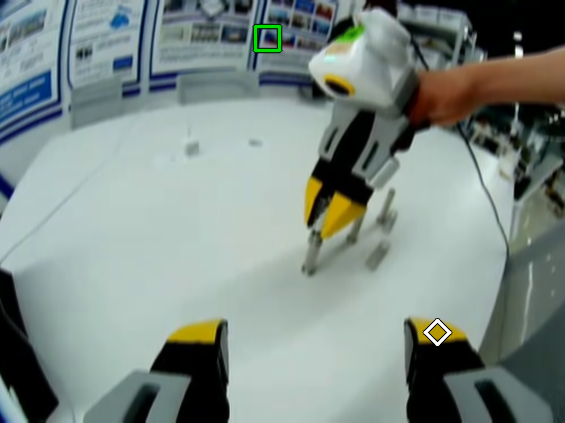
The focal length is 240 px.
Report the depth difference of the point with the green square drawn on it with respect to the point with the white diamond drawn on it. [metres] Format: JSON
{"estimate_m": 1.845}

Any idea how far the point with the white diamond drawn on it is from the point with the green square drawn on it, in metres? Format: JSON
{"estimate_m": 2.562}

